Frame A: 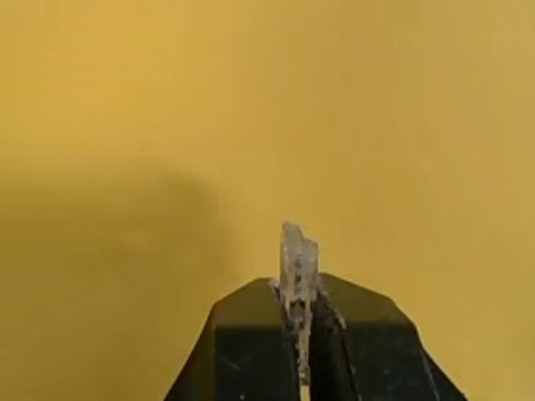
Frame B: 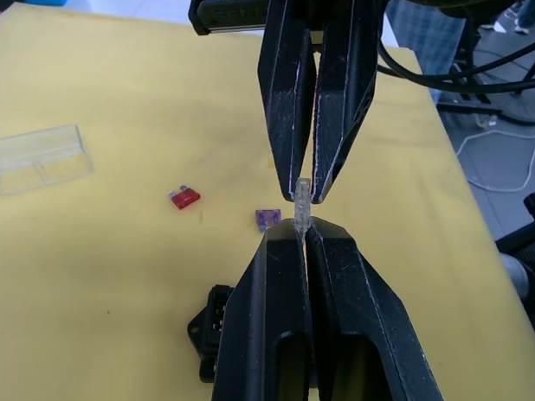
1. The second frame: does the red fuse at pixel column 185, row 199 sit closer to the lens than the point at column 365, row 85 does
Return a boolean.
False
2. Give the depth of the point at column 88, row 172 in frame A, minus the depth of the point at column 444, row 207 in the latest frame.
-16.4 centimeters.
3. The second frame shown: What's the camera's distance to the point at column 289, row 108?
Around 9.2 centimeters.
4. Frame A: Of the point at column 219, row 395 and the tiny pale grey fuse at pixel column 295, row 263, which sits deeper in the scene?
The tiny pale grey fuse at pixel column 295, row 263.
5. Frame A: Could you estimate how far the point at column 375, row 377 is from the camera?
Around 7.0 centimeters.
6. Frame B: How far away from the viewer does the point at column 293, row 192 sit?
Around 8.9 centimeters.
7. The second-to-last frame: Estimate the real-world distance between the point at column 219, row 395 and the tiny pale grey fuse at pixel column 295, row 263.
Around 2.8 centimeters.
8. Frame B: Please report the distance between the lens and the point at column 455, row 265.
Around 23.2 centimeters.
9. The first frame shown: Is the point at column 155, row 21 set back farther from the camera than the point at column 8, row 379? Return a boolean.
True
